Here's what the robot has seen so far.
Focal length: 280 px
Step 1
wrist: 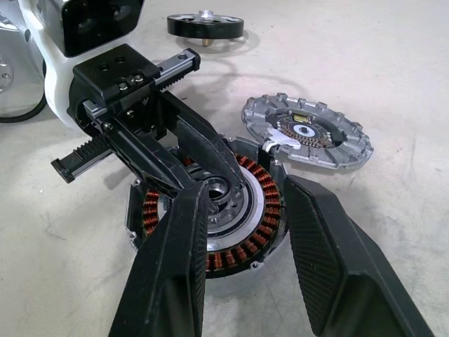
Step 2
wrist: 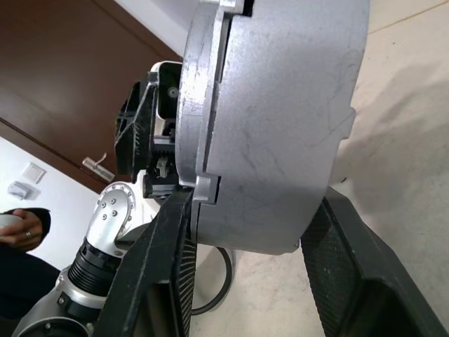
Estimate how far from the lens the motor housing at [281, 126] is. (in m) 0.062 metres.
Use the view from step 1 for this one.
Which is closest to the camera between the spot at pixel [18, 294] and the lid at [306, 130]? The spot at pixel [18, 294].
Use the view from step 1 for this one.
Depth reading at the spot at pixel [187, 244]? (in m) 0.064 metres.
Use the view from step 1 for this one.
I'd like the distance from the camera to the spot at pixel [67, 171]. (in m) 0.141 metres.
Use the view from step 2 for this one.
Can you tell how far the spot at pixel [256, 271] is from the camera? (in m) 0.247 metres.
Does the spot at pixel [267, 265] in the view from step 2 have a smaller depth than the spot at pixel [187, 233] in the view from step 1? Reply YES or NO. NO.
